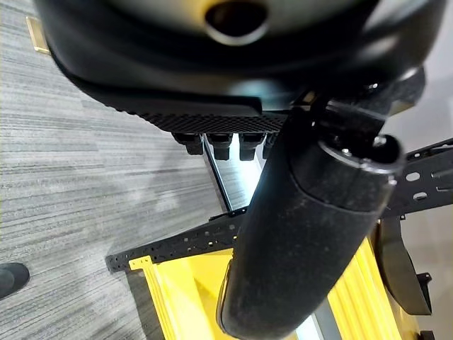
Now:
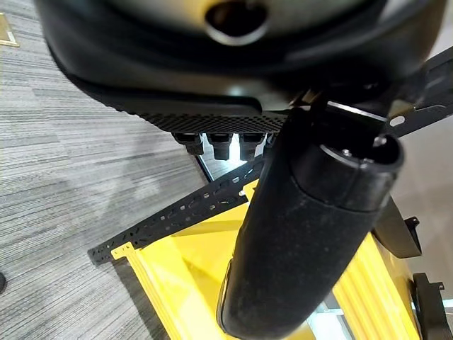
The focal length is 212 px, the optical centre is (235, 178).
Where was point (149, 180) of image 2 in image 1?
[170, 194]
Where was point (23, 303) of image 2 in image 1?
[40, 300]
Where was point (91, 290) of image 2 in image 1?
[102, 296]
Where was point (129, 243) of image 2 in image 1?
[149, 257]
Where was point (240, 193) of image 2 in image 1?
hidden
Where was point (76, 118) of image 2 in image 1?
[115, 130]
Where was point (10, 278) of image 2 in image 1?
[33, 274]
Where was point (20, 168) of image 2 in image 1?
[59, 171]
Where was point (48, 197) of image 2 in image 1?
[79, 201]
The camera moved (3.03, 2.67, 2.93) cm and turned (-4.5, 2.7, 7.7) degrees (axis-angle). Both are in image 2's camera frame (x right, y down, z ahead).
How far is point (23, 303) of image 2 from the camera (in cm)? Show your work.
In image 1: (40, 300)
Lens distortion: too large to triangulate
Depth ≈ 43.8 cm
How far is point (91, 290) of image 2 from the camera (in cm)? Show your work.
In image 1: (102, 296)
Lens distortion: small
Without the rotation = (102, 296) rotated by (4.5, -2.7, -7.7) degrees = (110, 295)
Shift in x = 110 − 91 = 19 px
Pixels from centre = 110 − 235 = -125 px
Depth = (focal length × move right − pixels from centre × move ahead) ÷ shift = (212 × 3.03 − (-125) × 2.93) ÷ 19 = (642.36 − (-366.25)) ÷ 19 = 1008.61 ÷ 19 = 53.1 cm
